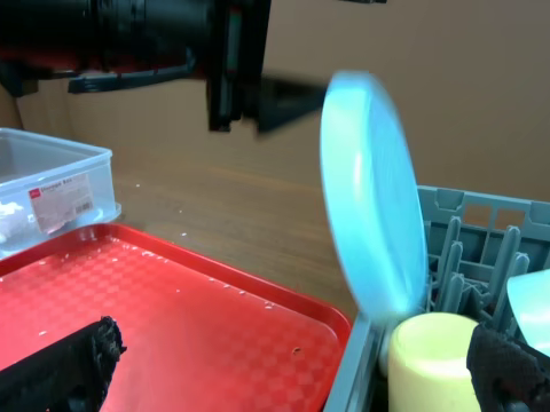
how far is the red tray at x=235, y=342 away from the gripper tips

265 millimetres

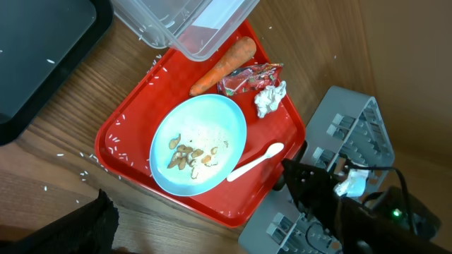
how far is the plate at x=209, y=112 away from the gripper tips

295 millimetres

